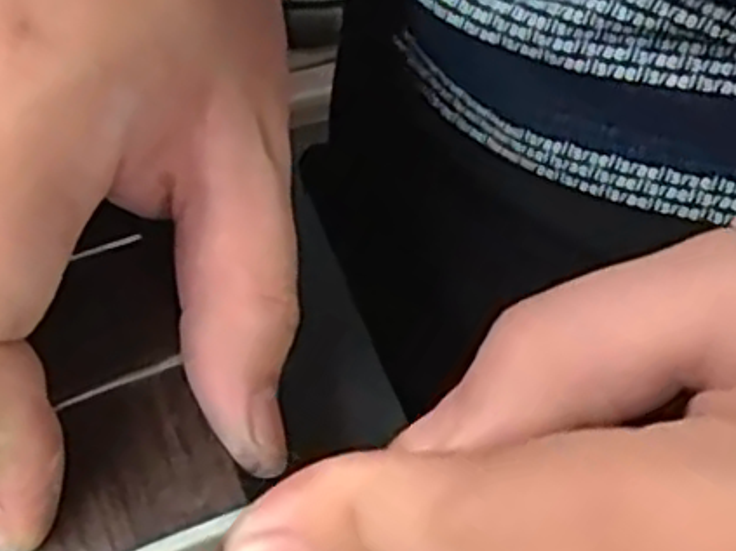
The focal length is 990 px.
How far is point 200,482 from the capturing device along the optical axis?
18.0 cm

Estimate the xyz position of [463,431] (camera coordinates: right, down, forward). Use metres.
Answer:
(0.016, 0.028, 0.173)

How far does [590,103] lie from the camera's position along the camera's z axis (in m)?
0.272

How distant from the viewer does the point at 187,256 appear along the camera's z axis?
19.6 centimetres

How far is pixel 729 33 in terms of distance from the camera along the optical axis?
247 mm

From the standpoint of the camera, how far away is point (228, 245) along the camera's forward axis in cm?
19.1

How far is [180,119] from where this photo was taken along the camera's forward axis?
18.7 centimetres

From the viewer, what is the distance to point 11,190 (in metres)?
0.151

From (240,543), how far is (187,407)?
36 millimetres

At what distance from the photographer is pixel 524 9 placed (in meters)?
0.272

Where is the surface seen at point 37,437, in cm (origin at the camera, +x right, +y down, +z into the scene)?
(-5.6, 2.7, 16.0)

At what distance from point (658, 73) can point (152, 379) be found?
15.3cm

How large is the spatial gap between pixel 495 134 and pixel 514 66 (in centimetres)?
2.4

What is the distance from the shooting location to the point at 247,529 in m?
0.162

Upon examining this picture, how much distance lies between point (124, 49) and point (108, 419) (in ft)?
0.226

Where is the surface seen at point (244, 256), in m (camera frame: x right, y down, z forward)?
(-0.025, -0.003, 0.191)
